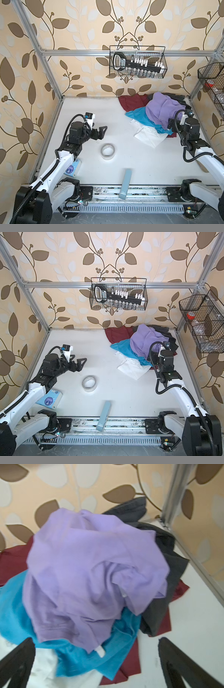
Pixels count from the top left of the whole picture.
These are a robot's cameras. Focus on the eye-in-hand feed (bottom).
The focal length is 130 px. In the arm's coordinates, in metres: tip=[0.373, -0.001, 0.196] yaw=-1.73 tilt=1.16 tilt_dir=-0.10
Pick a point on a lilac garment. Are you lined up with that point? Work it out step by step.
Lilac garment: at (87, 572)
Where the gripper would land, going straight down: (105, 665)
Offset right in the picture ≈ -0.012 m
Offset up in the picture ≈ 0.091 m
Picture right, in the arm's axes = (cos(yaw), sin(yaw)) = (cos(-1.73), sin(-1.73)) = (-0.159, -0.987)
Picture up, in the arm's axes = (-sin(yaw), cos(yaw)) = (0.987, -0.159)
Move = offset right × picture right + offset up × picture up = -0.012 × (-0.159, -0.987) + 0.091 × (0.987, -0.159) = (0.092, -0.003) m
New position = tip + move = (0.373, -0.001) + (0.092, -0.003) = (0.465, -0.004) m
Distance to move = √(0.092² + (-0.003)²) = 0.092 m
Lined up (within 0.02 m)? 0.092 ≥ 0.02, so no
